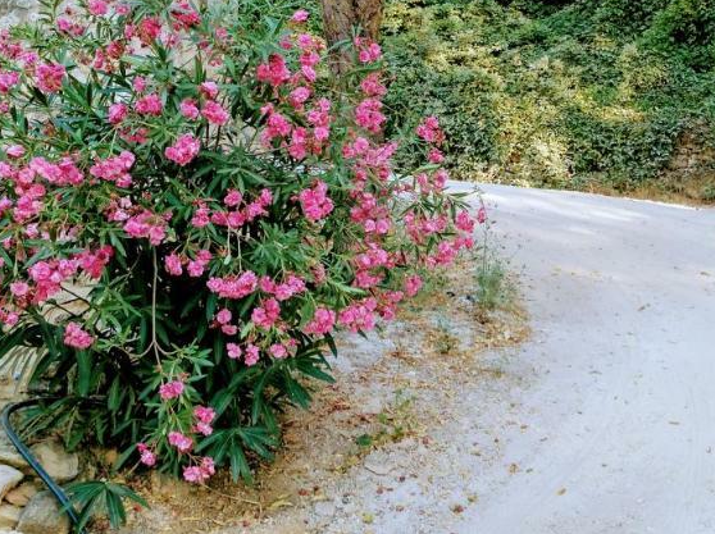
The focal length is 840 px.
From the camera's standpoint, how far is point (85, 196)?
3.19 meters

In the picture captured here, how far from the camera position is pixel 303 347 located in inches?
150

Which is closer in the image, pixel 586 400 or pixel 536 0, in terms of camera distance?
pixel 586 400

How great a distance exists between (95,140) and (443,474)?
2255mm

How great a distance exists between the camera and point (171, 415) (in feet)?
11.0

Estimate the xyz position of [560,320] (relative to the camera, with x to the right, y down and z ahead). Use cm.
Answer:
(151, 40, 613)

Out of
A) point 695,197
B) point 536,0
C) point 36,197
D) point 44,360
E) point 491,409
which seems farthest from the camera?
point 536,0

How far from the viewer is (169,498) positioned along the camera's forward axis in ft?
12.8

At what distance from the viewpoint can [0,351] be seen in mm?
3644

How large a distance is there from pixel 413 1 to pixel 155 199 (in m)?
14.3

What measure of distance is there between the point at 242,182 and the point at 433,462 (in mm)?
1883

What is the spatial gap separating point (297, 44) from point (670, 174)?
10349mm

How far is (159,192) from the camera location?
3.36m

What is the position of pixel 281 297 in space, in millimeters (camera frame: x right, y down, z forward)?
(-257, 102, 3163)

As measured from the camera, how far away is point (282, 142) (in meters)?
3.47

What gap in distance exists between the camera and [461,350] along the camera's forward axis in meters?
5.60

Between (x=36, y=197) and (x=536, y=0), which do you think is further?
(x=536, y=0)

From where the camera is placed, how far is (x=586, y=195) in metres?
11.2

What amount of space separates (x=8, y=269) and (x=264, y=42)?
1.23 meters

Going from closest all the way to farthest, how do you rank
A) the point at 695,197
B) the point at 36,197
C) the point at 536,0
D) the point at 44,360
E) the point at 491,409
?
the point at 36,197 → the point at 44,360 → the point at 491,409 → the point at 695,197 → the point at 536,0

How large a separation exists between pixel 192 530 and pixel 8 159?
1.67 meters

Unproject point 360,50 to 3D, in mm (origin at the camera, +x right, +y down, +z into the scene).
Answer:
(23, -1021, 3938)

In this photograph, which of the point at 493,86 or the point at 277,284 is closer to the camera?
the point at 277,284
